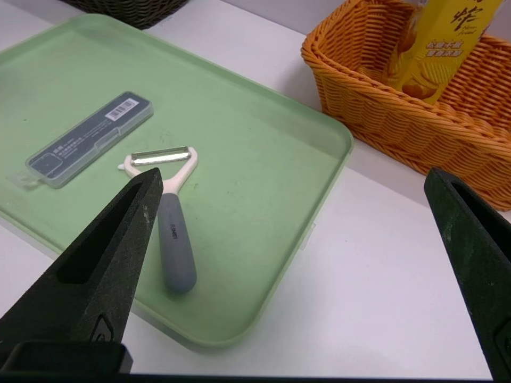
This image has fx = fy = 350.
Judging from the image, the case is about 4.9 inches long.
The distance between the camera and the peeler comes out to 10.7 inches.
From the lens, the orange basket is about 11.5 inches away.
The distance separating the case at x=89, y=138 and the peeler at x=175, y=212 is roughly 4.5 inches.
